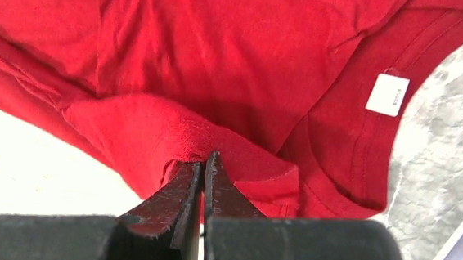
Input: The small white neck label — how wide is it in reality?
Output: That'd be about 0.8 inches.
